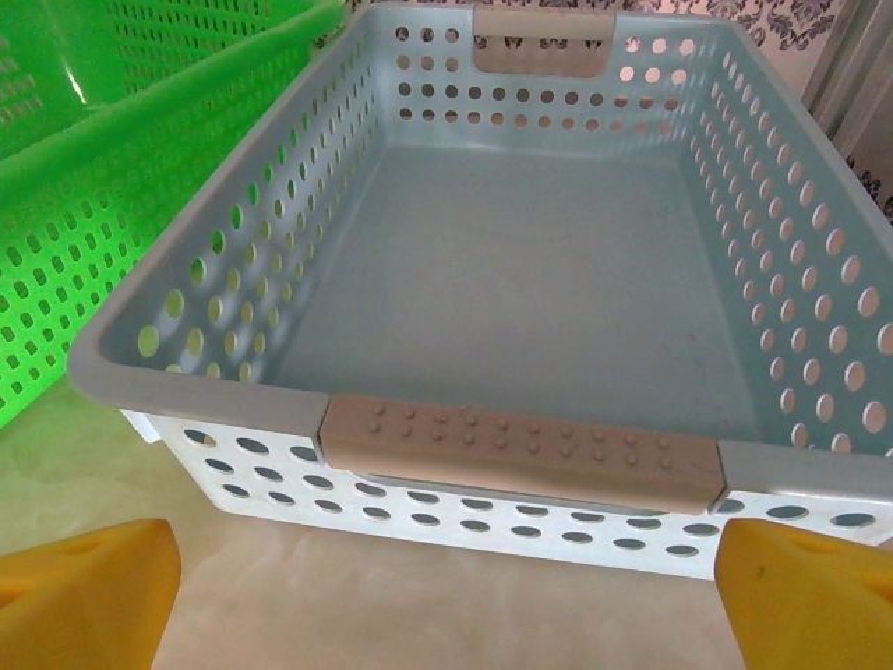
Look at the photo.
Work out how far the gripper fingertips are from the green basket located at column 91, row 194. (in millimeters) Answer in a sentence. The gap from the gripper tips to the green basket located at column 91, row 194 is around 185 mm.
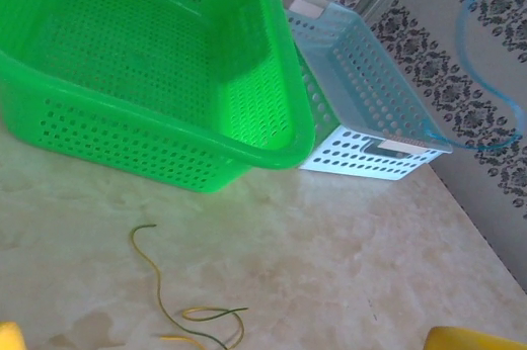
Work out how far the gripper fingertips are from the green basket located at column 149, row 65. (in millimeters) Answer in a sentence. The gap from the gripper tips to the green basket located at column 149, row 65 is around 384 mm.
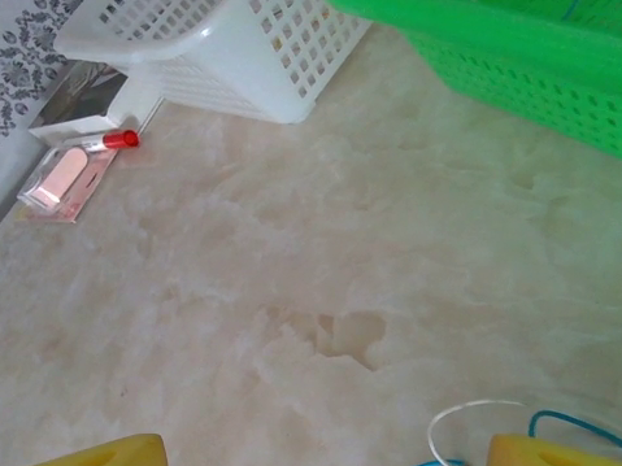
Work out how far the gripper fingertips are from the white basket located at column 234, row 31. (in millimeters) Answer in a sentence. The gap from the gripper tips to the white basket located at column 234, row 31 is around 245 mm.
